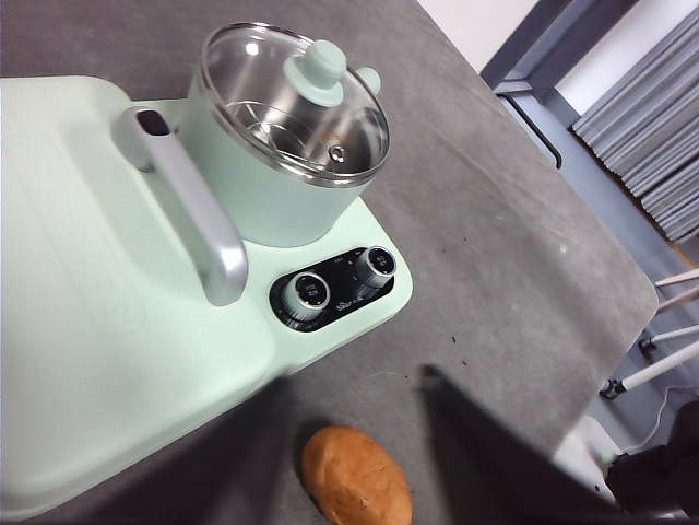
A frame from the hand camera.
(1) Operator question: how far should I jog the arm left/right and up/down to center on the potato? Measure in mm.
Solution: Roughly 1 millimetre left and 189 millimetres down.
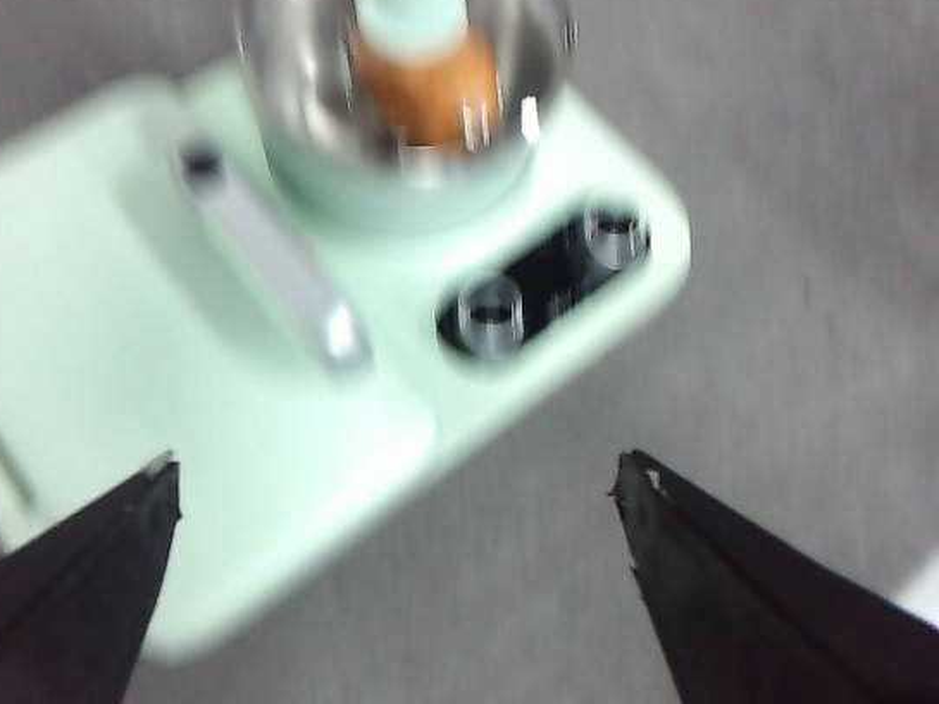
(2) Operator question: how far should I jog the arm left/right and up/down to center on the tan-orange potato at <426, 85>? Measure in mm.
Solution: Roughly 11 millimetres right and 35 millimetres up.
